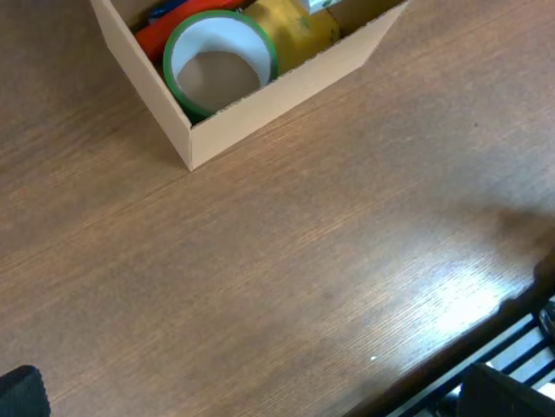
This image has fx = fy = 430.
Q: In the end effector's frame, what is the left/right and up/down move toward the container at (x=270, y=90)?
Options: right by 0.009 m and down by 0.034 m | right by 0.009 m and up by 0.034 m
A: right by 0.009 m and up by 0.034 m
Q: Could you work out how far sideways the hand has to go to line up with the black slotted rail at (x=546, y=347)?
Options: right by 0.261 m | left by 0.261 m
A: right by 0.261 m
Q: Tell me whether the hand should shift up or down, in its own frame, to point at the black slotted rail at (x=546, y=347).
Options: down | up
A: down
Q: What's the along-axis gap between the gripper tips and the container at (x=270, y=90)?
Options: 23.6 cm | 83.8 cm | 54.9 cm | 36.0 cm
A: 23.6 cm
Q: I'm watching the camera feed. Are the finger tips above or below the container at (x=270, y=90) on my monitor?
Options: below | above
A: below
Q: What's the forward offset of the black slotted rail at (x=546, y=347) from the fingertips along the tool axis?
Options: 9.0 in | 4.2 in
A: 9.0 in
